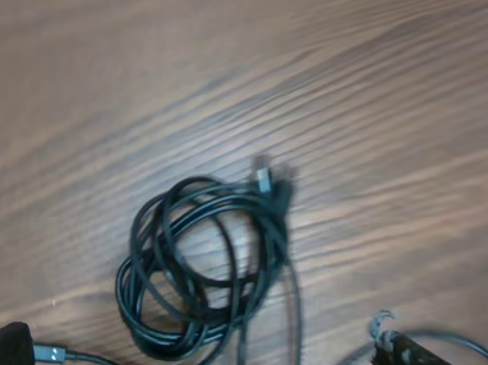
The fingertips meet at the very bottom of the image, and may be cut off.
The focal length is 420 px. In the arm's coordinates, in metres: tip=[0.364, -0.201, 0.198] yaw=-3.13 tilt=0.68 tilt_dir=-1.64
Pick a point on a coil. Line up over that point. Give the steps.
Coil: pixel (197, 278)
Where the gripper would land: (190, 313)
Offset right in the picture ≈ 0.004 m
Offset up in the picture ≈ 0.022 m
Picture right, in the arm's axes = (cos(yaw), sin(yaw)) = (cos(-3.13), sin(-3.13)) = (-1.000, -0.012)
Picture up, in the arm's axes = (-sin(yaw), cos(yaw)) = (0.012, -1.000)
Move = offset right · picture right + offset up · picture up = 0.004 · (-1.000, -0.012) + 0.022 · (0.012, -1.000) = (-0.004, -0.022) m
Goal = tip + move = (0.364, -0.201) + (-0.004, -0.022) = (0.360, -0.223) m
Distance to move = √((-0.004)² + (-0.022)²) = 0.022 m
Lined up to begin with (within 0.02 m)? 0.022 ≥ 0.02, so no
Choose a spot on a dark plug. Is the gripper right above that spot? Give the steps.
Dark plug: pixel (280, 192)
Where the gripper would land: (190, 313)
Offset right in the picture ≈ 0.063 m
Offset up in the picture ≈ 0.083 m
Picture right, in the arm's axes = (cos(yaw), sin(yaw)) = (cos(-3.13), sin(-3.13)) = (-1.000, -0.012)
Picture up, in the arm's axes = (-sin(yaw), cos(yaw)) = (0.012, -1.000)
Move = offset right · picture right + offset up · picture up = 0.063 · (-1.000, -0.012) + 0.083 · (0.012, -1.000) = (-0.062, -0.084) m
Goal = tip + move = (0.364, -0.201) + (-0.062, -0.084) = (0.302, -0.285) m
Distance to move = √((-0.062)² + (-0.084)²) = 0.104 m
Lined up (within 0.02 m)? 0.104 ≥ 0.02, so no
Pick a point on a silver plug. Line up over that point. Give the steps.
Silver plug: pixel (51, 354)
Where the gripper would land: (190, 313)
Offset right in the picture ≈ -0.090 m
Offset up in the picture ≈ -0.027 m
Picture right, in the arm's axes = (cos(yaw), sin(yaw)) = (cos(-3.13), sin(-3.13)) = (-1.000, -0.012)
Picture up, in the arm's axes = (-sin(yaw), cos(yaw)) = (0.012, -1.000)
Move = offset right · picture right + offset up · picture up = -0.090 · (-1.000, -0.012) + (-0.027) · (0.012, -1.000) = (0.090, 0.028) m
Goal = tip + move = (0.364, -0.201) + (0.090, 0.028) = (0.454, -0.173) m
Distance to move = √(0.090² + 0.028²) = 0.094 m
Lined up to begin with (within 0.02 m)? 0.094 ≥ 0.02, so no
